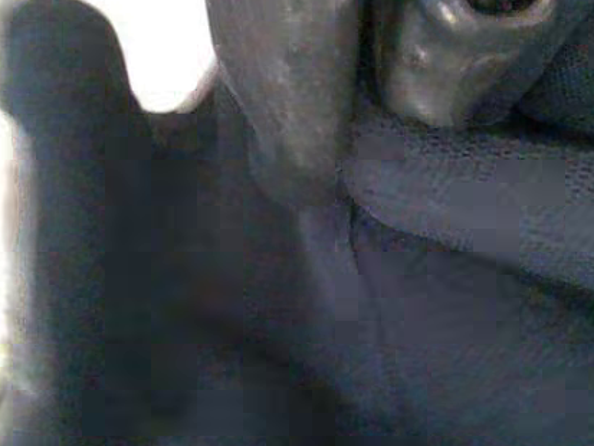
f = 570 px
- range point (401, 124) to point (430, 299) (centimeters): 3.5
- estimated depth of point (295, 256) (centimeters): 9.8
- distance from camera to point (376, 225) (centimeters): 8.8
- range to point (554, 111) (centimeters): 7.7
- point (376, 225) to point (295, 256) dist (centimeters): 1.7
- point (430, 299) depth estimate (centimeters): 9.2
